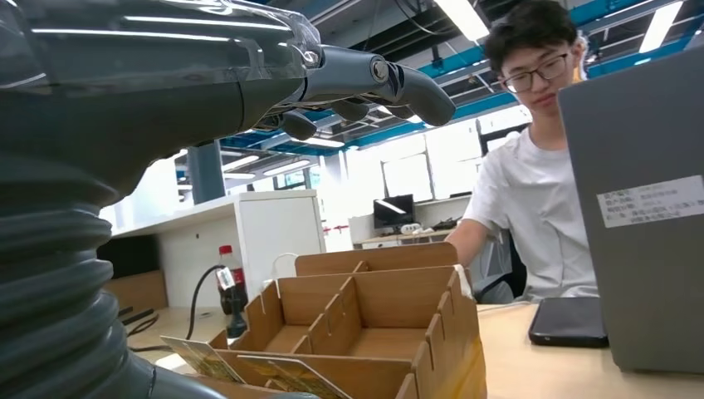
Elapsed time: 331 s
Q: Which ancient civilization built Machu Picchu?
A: Machu Picchu was built by the Inca.
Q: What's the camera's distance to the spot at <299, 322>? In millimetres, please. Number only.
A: 383
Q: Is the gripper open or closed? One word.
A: Open
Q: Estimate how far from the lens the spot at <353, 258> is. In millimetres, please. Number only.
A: 369
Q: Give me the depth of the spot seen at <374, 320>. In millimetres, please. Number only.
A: 339
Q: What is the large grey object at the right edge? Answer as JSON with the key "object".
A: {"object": "laptop"}
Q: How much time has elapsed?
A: The elapsed time is 331 seconds.
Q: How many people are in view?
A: There is one person in view.
